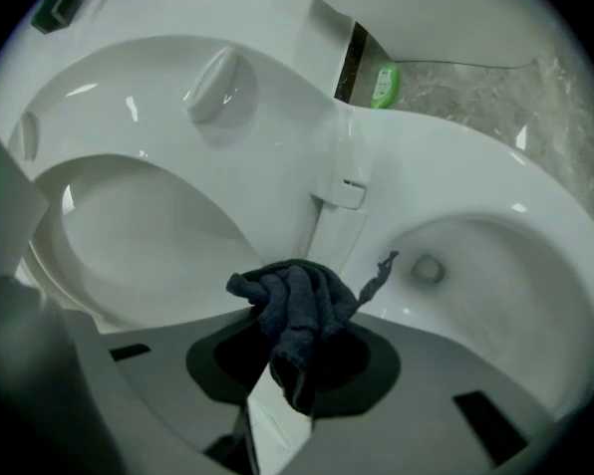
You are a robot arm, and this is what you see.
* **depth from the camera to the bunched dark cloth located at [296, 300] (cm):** 9.2
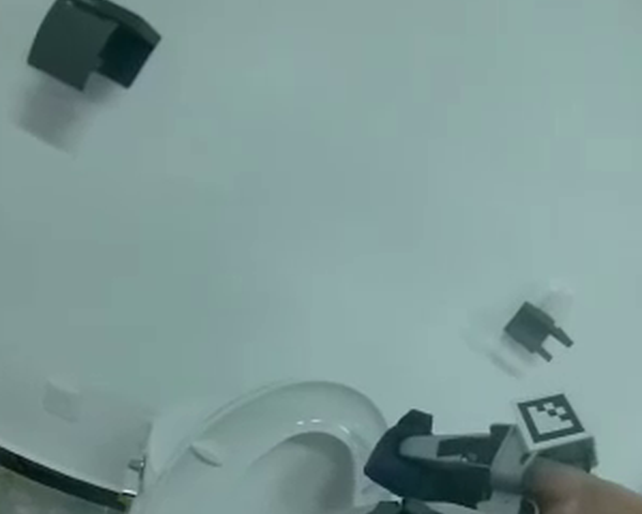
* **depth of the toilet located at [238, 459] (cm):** 34.7
